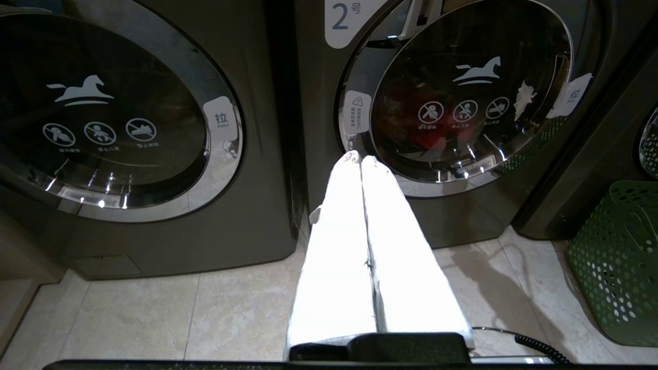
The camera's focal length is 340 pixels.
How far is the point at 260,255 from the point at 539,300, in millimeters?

858 mm.

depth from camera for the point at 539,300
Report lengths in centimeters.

101 cm.

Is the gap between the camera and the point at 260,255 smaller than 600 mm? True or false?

False.

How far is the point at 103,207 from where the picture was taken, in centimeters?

77 cm.

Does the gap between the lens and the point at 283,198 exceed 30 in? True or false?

True.

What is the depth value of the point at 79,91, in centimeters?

59 cm.

